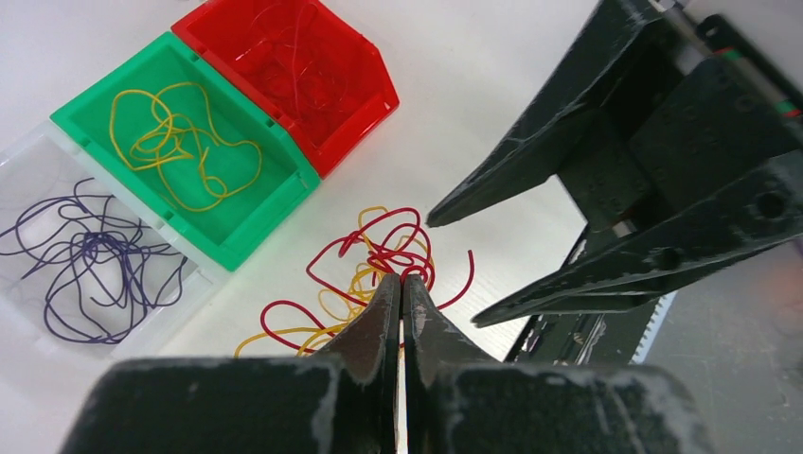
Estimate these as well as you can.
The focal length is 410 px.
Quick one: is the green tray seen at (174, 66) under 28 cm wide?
yep

